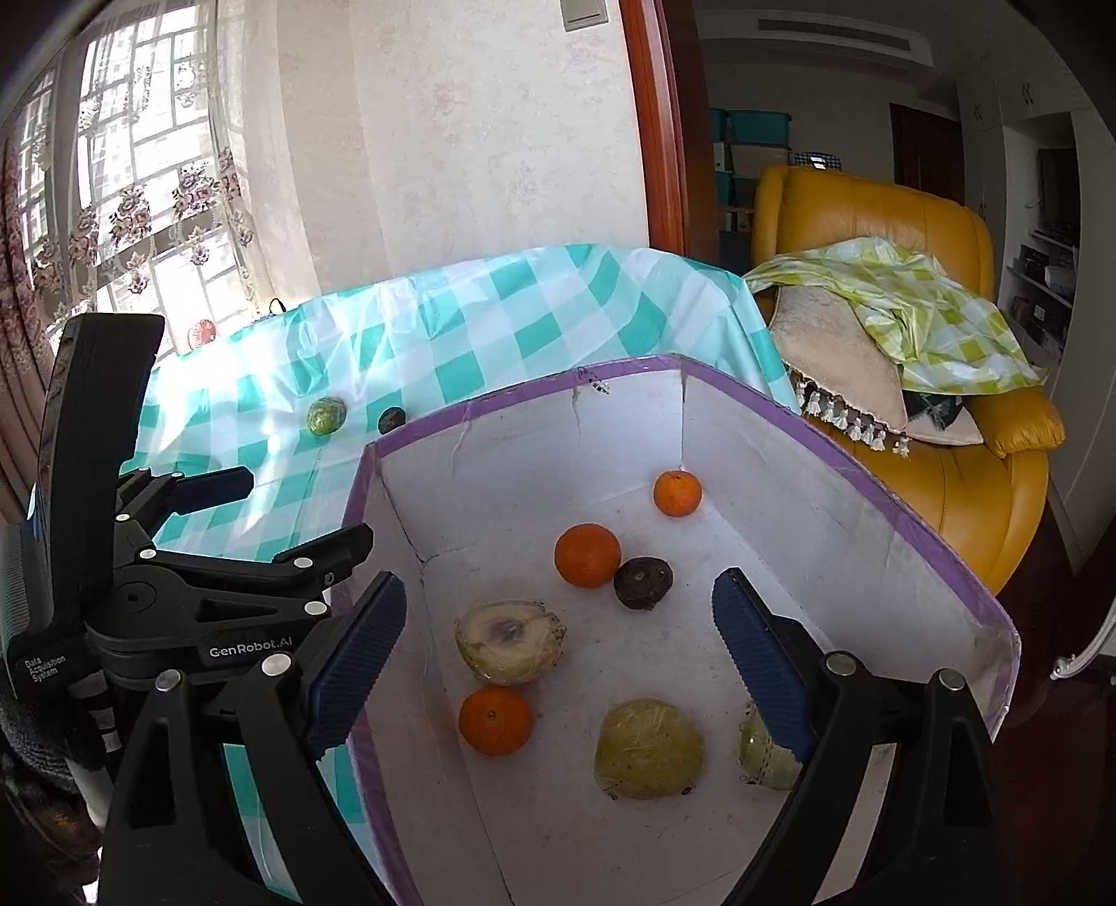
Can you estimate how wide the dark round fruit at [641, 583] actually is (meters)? 0.038 meters.
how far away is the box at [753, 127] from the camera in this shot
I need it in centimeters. 258.1 centimeters.
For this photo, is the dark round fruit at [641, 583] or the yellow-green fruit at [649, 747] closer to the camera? The yellow-green fruit.
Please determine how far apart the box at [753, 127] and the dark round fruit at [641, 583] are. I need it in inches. 161.3 inches.
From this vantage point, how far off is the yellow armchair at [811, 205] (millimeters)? 923 millimeters.
